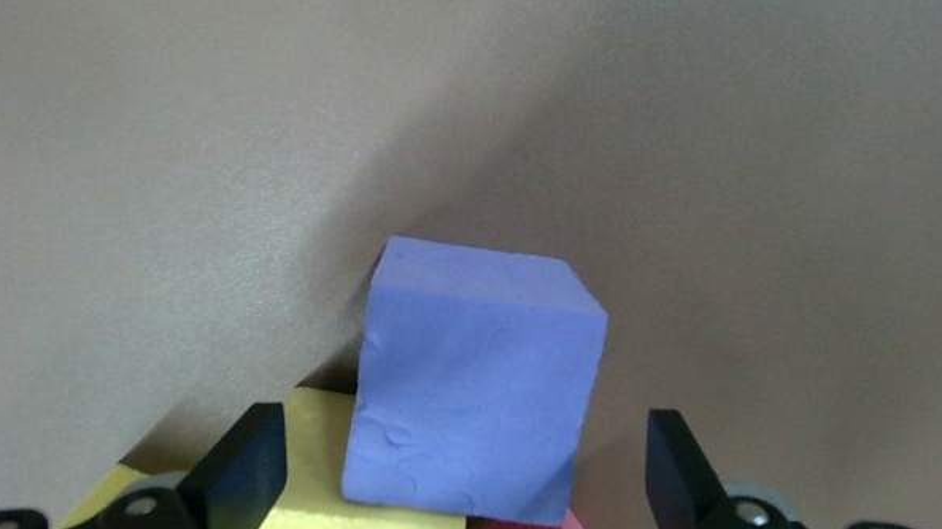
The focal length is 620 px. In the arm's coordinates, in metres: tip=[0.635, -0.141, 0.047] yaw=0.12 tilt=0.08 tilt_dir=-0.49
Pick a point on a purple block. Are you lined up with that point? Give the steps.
Purple block: pixel (467, 380)
Going straight down, the gripper lands at: (466, 441)
Gap right in the image ~ 0.000 m
Gap up in the image ~ 0.019 m
Image right, in the arm's axes = (cos(yaw), sin(yaw)) = (cos(0.12), sin(0.12)) = (0.993, 0.120)
Image up, in the arm's axes = (-sin(yaw), cos(yaw)) = (-0.120, 0.993)
Move = gap right * image right + gap up * image up = 0.000 * (0.993, 0.120) + 0.019 * (-0.120, 0.993) = (-0.002, 0.019) m
New position = tip + move = (0.635, -0.141) + (-0.002, 0.019) = (0.633, -0.122) m
Length of the move = sqrt((-0.002)**2 + 0.019**2) = 0.019 m
Lined up (within 0.02 m)? 0.019 < 0.02, so yes
